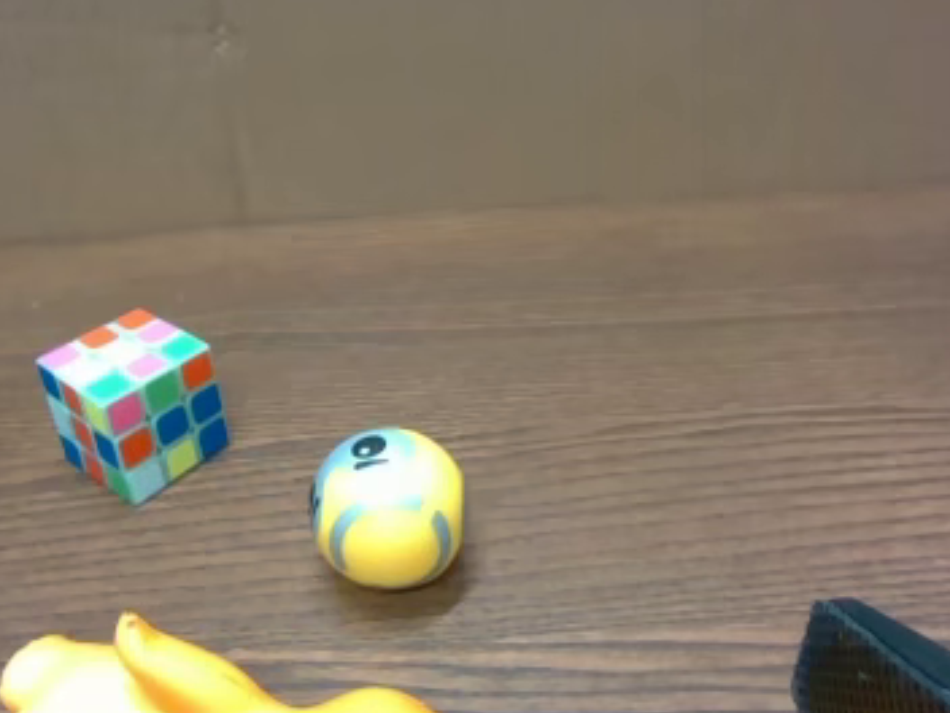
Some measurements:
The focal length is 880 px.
Please say distance from gripper finger tip until the colourful puzzle cube located at (128, 376). (in mm)
Answer: roughly 291 millimeters
With 97 millimeters more along my pointing direction, would I still be short of the round toy located at (387, 490)?
Answer: yes
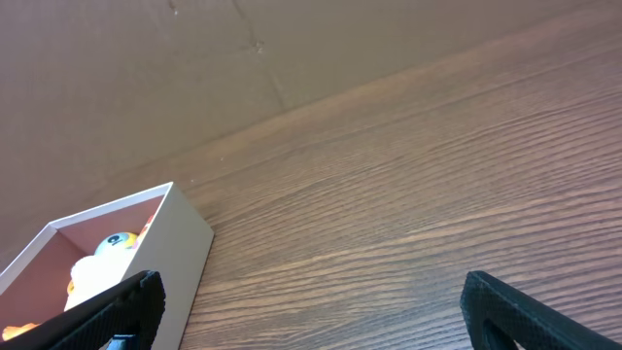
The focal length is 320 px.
Please say distance from gripper finger tip until the round toy located at (120, 242). (in mm)
Answer: roughly 362 millimeters
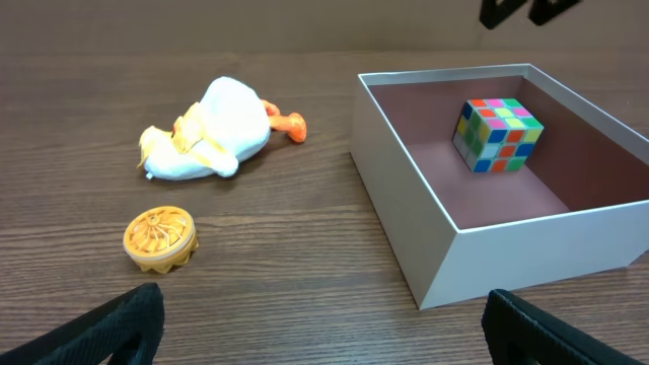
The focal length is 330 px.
Please say distance from gripper finger tip until the round toy located at (160, 242). (in mm)
Answer: roughly 193 millimeters
